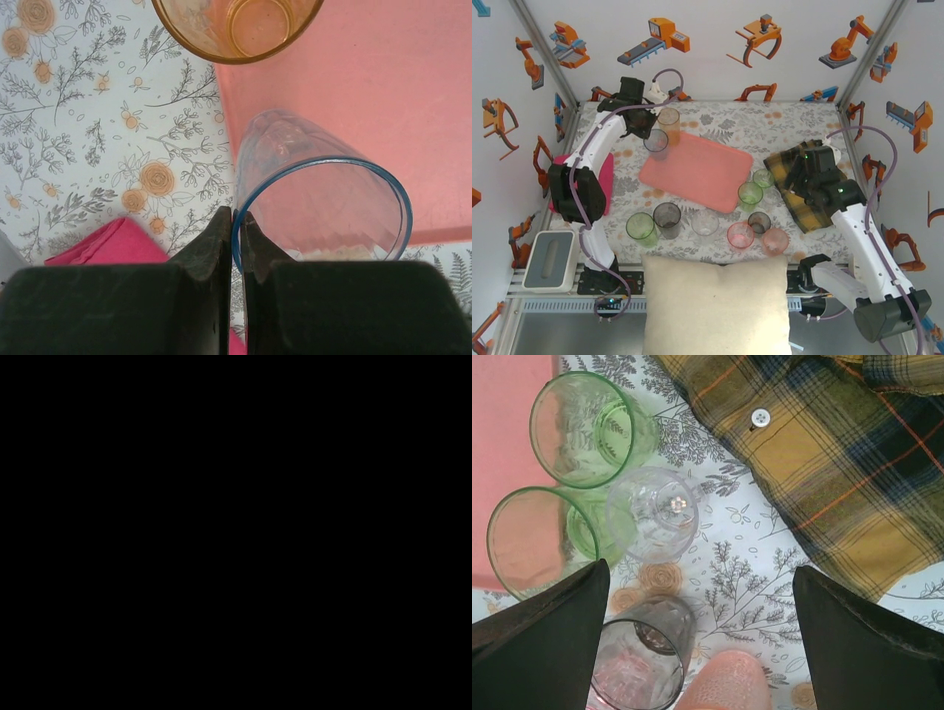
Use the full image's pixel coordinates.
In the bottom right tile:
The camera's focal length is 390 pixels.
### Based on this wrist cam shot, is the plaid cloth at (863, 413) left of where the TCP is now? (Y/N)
N

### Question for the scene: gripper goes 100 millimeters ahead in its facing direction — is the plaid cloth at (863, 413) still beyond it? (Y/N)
Y

